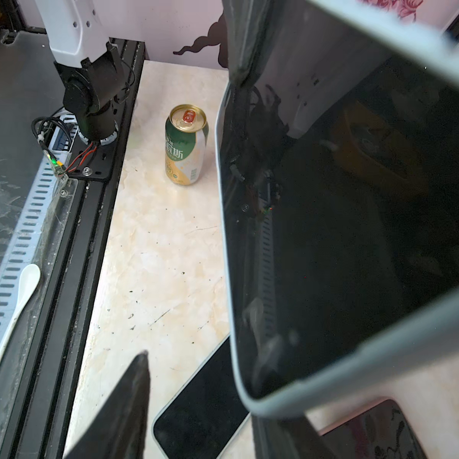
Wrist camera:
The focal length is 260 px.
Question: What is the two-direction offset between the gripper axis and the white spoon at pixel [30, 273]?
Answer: The sideways and vertical offset from the gripper's axis to the white spoon at pixel [30, 273] is 8.5 inches left and 5.0 inches down.

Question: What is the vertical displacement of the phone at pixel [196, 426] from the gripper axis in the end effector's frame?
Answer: The up/down move of the end effector in its own frame that lines it up with the phone at pixel [196, 426] is 9.5 inches down.

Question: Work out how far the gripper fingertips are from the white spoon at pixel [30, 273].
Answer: The distance separating the white spoon at pixel [30, 273] from the fingertips is 13.0 inches.

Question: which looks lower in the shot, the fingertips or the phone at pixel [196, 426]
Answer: The phone at pixel [196, 426] is lower in the shot.

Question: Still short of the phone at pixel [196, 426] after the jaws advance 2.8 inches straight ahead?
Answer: Yes

